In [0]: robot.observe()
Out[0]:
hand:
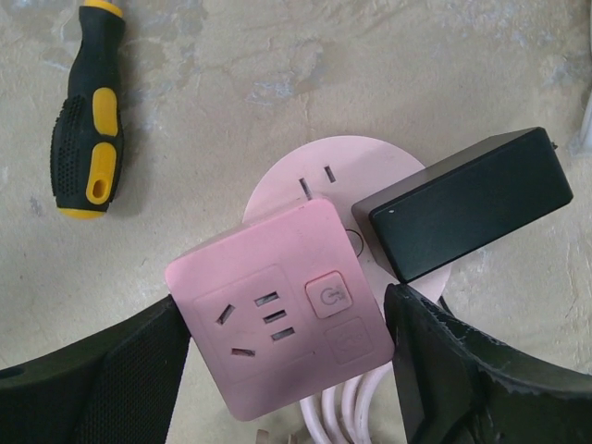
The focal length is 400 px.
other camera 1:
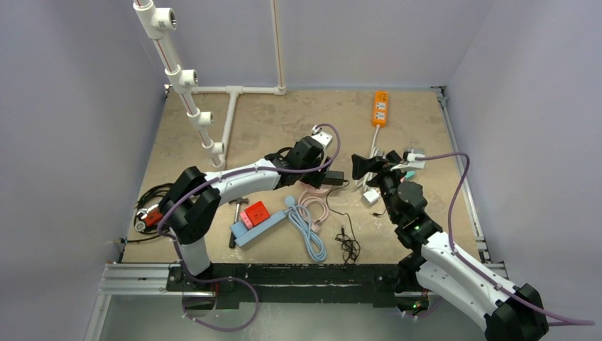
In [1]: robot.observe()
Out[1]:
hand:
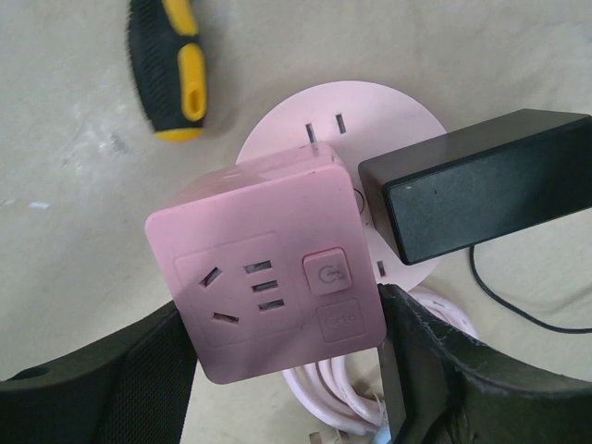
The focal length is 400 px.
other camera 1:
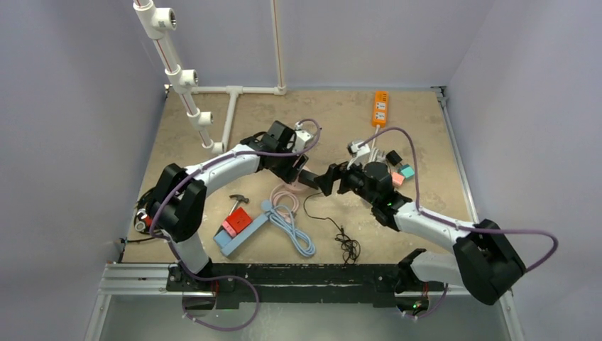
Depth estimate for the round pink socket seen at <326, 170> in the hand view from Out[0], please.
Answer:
0.20 meters
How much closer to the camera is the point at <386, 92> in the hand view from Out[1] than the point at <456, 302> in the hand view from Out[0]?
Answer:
0.05 meters
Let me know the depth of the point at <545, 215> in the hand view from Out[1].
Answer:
0.13 meters
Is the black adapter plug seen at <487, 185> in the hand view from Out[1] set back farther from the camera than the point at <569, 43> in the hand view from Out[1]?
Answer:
No
